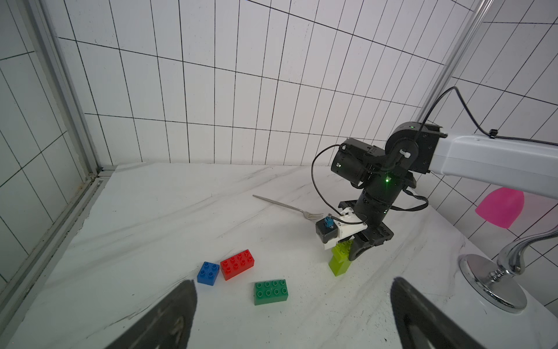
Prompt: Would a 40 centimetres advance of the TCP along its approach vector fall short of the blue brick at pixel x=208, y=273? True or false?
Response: false

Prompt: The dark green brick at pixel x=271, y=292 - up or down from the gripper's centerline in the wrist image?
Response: down

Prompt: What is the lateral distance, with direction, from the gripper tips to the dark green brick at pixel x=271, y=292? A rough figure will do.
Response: left by 3 centimetres

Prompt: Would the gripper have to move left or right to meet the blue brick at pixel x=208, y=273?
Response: left

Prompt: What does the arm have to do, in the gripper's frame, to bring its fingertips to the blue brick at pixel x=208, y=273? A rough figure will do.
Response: left by 15 centimetres, then down by 23 centimetres, then forward by 19 centimetres

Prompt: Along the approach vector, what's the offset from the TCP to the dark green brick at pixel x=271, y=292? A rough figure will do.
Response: around 17 centimetres

